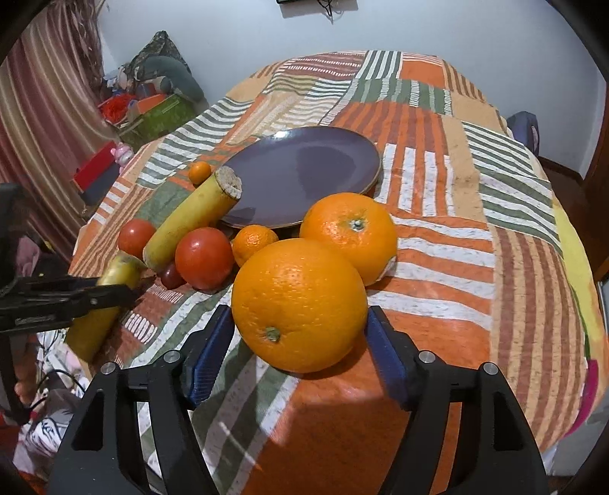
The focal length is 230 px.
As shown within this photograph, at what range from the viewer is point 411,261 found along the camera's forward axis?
15.2 cm

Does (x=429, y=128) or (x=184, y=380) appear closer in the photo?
(x=184, y=380)

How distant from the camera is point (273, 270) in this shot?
0.10m

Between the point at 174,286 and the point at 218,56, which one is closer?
the point at 174,286

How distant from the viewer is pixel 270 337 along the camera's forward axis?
0.308 feet

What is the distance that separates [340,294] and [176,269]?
148 mm

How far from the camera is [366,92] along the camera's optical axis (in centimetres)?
38.5

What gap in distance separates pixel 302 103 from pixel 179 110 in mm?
1397

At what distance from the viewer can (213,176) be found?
173mm

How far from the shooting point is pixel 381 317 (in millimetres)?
99

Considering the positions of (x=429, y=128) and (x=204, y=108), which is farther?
(x=204, y=108)

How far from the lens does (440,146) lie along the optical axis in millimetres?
231

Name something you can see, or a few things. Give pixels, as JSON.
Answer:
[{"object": "mandarin", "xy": [255, 243]}]

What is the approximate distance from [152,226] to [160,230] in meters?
0.05

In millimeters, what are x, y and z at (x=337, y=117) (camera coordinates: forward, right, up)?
(329, 63, 216)

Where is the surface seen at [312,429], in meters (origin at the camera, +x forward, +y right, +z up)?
(0.089, 0.007, -0.085)

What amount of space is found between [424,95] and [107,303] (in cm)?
55.9

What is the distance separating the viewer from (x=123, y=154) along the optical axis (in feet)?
2.43
